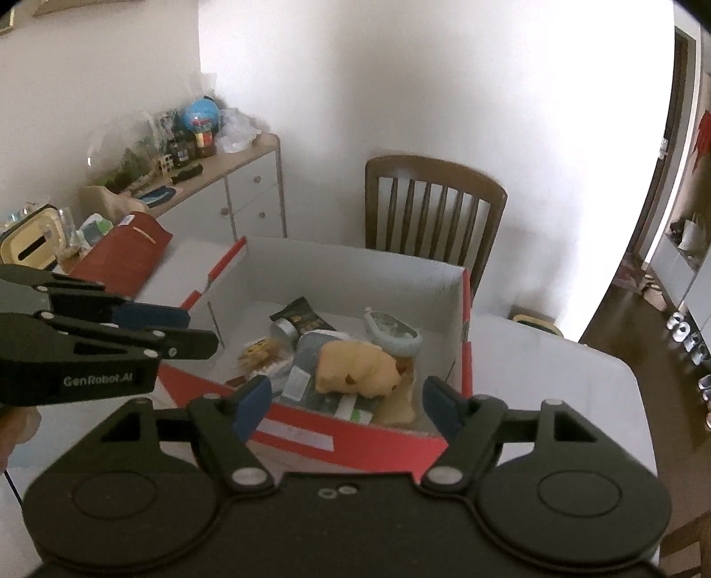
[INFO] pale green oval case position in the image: x=393, y=331
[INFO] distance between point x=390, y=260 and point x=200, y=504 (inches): 13.4
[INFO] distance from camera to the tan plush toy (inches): 10.2
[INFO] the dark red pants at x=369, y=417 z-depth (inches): Not found.
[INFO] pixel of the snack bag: x=258, y=351
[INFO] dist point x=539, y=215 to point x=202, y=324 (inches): 39.3
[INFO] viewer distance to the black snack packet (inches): 15.3
